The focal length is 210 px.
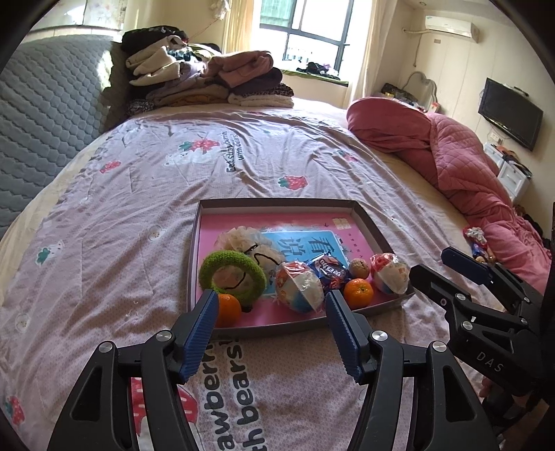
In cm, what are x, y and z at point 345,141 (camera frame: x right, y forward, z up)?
(26.2, 70.3, 35.6)

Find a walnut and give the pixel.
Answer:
(359, 268)

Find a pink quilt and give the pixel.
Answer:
(451, 153)

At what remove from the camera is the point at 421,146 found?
66.6 cm

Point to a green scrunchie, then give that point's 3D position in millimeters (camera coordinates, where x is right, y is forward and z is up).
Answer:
(231, 275), at (-50, 247, -44)

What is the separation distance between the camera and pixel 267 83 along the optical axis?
0.962 metres

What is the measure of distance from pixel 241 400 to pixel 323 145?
0.690 m

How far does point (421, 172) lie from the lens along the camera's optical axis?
692 millimetres

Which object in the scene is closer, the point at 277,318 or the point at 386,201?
the point at 277,318

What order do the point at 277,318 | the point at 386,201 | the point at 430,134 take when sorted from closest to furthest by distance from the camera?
1. the point at 277,318
2. the point at 386,201
3. the point at 430,134

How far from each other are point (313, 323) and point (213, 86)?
1.263 m

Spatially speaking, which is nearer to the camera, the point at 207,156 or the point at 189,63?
the point at 207,156

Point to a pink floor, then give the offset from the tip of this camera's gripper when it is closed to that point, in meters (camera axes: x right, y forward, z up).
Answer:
(231,221), offset (-0.072, 0.226, 0.063)

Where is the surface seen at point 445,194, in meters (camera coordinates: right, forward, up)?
(0.647, 0.604, 0.166)

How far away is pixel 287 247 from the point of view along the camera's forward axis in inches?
12.96

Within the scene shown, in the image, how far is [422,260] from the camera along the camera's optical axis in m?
0.335

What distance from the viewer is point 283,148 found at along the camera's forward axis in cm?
59.3

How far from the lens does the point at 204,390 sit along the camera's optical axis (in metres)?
0.167

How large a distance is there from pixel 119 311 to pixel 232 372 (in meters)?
0.163

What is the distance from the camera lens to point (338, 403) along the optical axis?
6.81 inches

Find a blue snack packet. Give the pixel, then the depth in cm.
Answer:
[330,272], 26.7 cm

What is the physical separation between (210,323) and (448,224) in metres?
0.675
